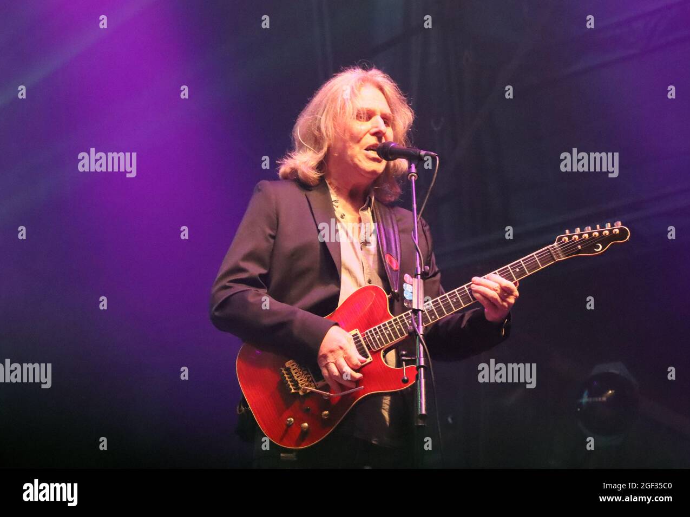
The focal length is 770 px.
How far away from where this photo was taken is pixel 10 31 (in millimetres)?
3884

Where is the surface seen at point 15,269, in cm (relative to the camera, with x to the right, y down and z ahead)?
(-160, 5, 376)

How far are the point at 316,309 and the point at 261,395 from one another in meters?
0.42

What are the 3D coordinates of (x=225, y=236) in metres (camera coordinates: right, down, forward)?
(-0.59, -0.11, 3.85)

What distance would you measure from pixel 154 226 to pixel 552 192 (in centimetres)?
201

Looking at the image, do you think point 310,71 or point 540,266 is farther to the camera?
point 310,71

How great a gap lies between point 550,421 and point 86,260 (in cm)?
242

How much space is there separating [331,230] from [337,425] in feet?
2.71

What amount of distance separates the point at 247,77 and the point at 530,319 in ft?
6.25

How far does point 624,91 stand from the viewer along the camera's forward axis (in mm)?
4007

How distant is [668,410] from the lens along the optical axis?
3.82 meters

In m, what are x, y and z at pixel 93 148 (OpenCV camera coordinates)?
(-1.24, -0.54, 3.79)

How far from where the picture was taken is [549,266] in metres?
3.67

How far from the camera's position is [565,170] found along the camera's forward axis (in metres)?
3.93

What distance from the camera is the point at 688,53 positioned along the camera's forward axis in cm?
399

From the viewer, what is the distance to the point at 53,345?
12.1 ft

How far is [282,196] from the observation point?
3378 mm

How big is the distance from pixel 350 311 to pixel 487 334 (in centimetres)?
58

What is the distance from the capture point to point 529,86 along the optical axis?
399 cm

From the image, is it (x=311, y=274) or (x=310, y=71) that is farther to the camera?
(x=310, y=71)

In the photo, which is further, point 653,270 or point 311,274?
point 653,270
